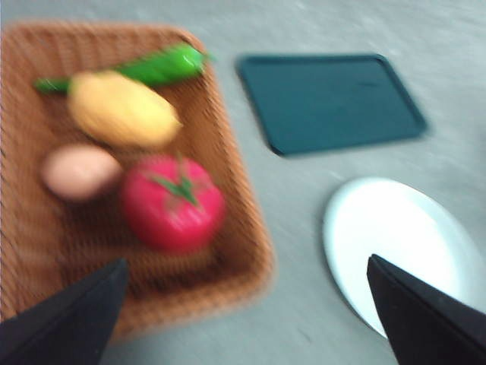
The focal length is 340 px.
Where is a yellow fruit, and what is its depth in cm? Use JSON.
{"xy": [122, 110], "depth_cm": 31.0}
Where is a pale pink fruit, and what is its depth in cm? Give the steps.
Location: (78, 172)
Opposite edges: (68, 145), (94, 198)
Size in pixels = √((94 - 68)² + (198 - 145)²) = 59 px
Physical size ≈ 5.0 cm
Distance = focal length × physical size / size in pixels = 340 × 5.0 / 59 = 28.8 cm
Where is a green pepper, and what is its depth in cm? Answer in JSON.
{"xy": [156, 68], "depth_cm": 35.8}
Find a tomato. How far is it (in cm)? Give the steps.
Location: (173, 202)
Opposite edges: (123, 203), (224, 203)
Size in pixels = 224 - 123 = 101 px
Physical size ≈ 8.2 cm
Distance = focal length × physical size / size in pixels = 340 × 8.2 / 101 = 27.6 cm
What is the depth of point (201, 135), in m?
0.361
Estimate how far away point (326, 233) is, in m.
0.369
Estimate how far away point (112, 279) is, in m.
0.110
